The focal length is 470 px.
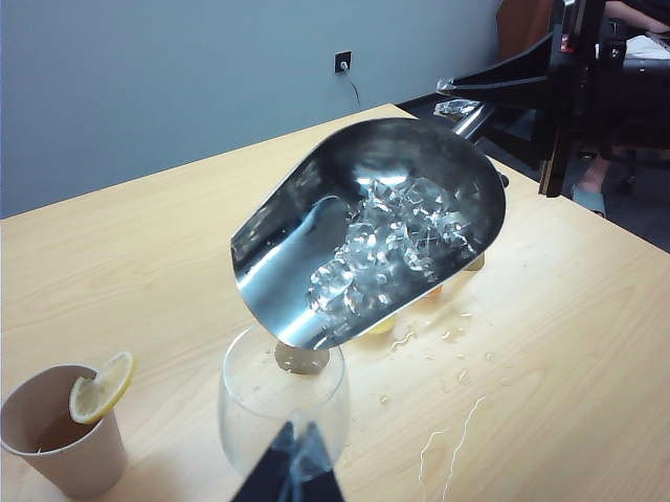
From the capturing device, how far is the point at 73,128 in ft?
5.431

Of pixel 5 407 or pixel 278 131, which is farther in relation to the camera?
pixel 278 131

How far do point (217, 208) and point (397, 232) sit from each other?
0.462m

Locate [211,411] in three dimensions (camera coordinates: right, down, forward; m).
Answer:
(-0.123, 0.149, 0.446)

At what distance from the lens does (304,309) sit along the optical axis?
0.249 m

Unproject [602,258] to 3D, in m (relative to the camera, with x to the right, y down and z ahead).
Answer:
(0.351, 0.009, 0.649)

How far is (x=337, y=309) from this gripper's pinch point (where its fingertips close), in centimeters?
15.4

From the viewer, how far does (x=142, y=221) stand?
65.2 centimetres

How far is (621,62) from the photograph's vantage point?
0.964ft

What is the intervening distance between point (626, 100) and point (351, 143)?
0.170 metres

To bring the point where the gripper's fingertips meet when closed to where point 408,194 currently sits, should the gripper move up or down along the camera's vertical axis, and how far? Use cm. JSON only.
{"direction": "up", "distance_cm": 7.4}

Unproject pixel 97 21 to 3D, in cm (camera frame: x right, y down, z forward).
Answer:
(-78.2, -73.5, 151.5)

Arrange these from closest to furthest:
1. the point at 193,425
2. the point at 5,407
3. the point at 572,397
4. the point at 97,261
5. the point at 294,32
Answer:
the point at 5,407
the point at 193,425
the point at 572,397
the point at 97,261
the point at 294,32

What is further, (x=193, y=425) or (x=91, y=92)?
(x=91, y=92)

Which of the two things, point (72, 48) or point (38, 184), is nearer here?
point (72, 48)

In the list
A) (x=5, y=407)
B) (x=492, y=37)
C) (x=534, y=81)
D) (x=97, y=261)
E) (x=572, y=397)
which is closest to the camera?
(x=534, y=81)

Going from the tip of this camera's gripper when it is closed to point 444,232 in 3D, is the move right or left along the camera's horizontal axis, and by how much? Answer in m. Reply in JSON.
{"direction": "right", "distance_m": 0.068}

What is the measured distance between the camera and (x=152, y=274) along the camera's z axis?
0.575 meters

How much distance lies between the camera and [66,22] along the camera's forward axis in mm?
1460

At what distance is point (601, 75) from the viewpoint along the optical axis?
11.65 inches

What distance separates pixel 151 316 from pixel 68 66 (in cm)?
138.5

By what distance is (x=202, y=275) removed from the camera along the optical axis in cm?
57.8

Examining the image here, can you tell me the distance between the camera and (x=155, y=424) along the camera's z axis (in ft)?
1.422

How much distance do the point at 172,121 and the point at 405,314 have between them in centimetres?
163.0

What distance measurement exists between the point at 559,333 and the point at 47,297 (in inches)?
22.90

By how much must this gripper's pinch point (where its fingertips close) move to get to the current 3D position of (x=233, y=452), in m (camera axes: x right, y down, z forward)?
(-0.050, 0.070, 0.162)

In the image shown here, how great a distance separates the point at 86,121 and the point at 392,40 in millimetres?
1497
